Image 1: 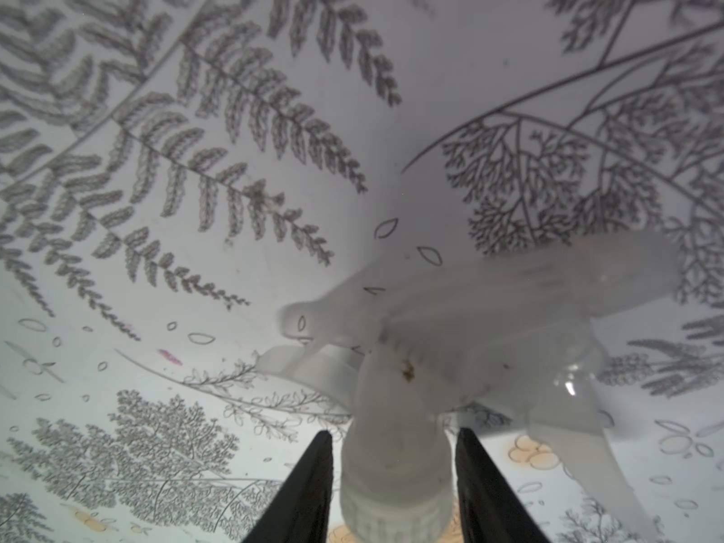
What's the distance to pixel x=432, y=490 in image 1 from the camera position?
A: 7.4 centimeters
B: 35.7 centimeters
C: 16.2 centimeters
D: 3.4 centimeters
A: 7.4 centimeters

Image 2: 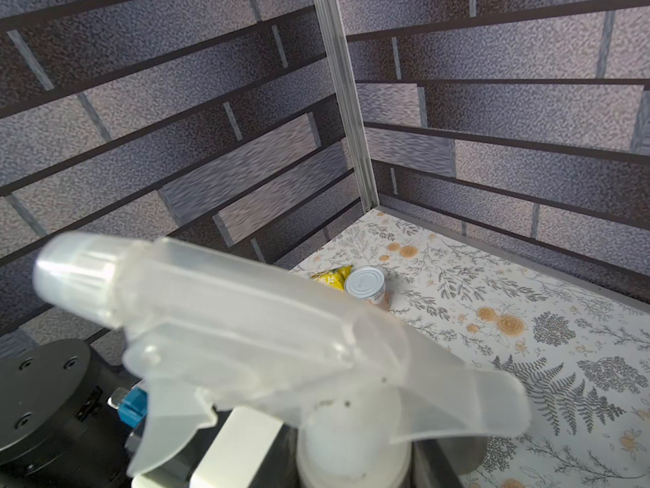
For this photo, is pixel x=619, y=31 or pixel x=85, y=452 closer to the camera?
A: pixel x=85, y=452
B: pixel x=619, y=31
A: pixel x=85, y=452

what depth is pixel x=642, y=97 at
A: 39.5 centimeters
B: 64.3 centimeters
A: 39.5 centimeters

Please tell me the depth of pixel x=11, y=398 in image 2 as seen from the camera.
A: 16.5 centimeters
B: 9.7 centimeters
A: 16.5 centimeters

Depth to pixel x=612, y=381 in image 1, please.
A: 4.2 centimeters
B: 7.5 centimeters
B: 7.5 centimeters

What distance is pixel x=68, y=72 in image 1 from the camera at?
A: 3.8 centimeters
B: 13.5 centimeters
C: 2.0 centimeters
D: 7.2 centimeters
D: 7.2 centimeters

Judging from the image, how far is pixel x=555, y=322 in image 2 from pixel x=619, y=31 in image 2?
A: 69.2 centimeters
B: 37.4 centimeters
B: 37.4 centimeters

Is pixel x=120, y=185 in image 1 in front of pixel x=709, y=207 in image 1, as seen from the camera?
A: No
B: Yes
A: No

